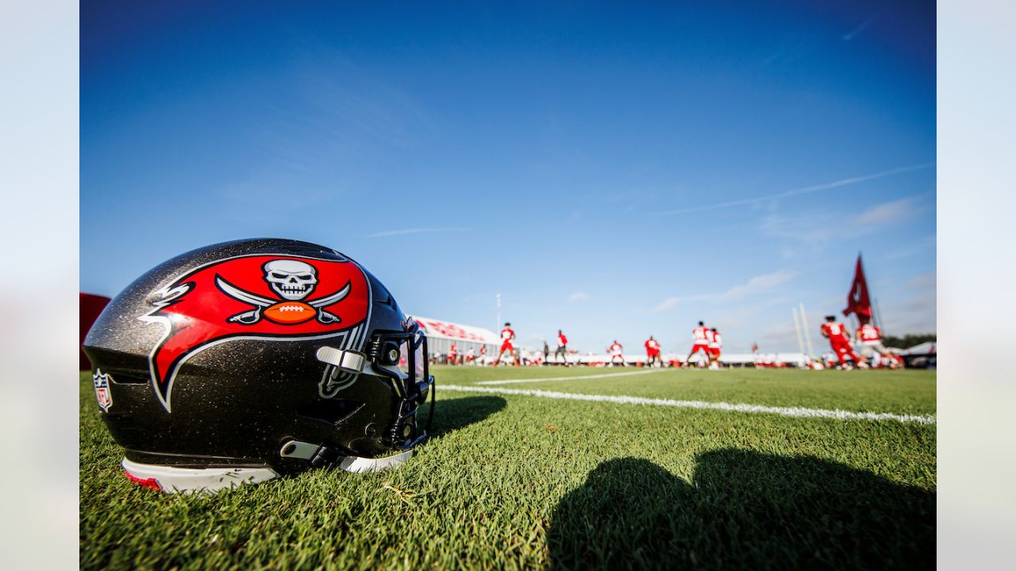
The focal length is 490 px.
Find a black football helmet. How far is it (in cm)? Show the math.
Pixel: (258, 367)
Edge pixels: (94, 369), (425, 364)
Apparent size = √((425 − 94)² + (369 − 364)²) = 331 px
Physical size ≈ 29.0 cm
Distance = focal length × physical size ÷ apparent size = 490 × 29.0 ÷ 331 = 42.9 cm
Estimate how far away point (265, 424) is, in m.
0.43
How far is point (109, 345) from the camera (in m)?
0.41
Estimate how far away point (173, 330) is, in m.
0.41
